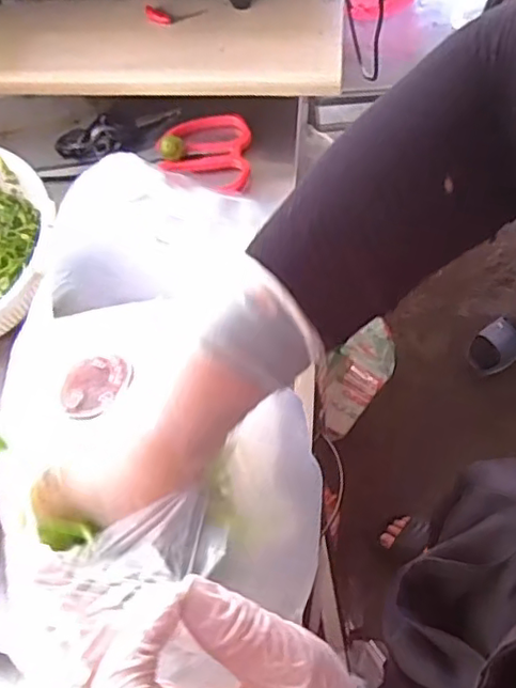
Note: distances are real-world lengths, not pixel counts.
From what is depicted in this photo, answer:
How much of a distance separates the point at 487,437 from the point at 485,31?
106.2 centimetres

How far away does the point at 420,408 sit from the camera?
123.6cm

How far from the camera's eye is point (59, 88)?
2.043 feet

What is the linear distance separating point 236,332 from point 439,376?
1.09 meters

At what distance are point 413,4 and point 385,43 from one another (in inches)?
5.00

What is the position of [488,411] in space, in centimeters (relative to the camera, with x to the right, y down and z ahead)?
(48.7, 14.6, 123.7)

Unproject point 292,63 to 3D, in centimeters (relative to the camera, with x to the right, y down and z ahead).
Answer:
(3.9, -25.4, 59.2)

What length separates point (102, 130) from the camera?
2.103 ft

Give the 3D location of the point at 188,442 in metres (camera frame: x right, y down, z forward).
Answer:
(-0.028, 0.046, 0.289)

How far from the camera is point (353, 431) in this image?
3.980ft

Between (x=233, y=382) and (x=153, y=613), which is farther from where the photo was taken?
(x=233, y=382)

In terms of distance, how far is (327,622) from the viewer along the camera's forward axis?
678 millimetres

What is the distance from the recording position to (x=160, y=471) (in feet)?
0.94

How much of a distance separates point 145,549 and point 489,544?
264mm

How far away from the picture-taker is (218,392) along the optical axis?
28.7cm

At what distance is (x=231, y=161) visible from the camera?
62.0 centimetres

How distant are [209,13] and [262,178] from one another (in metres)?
0.16

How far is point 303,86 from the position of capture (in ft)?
1.93
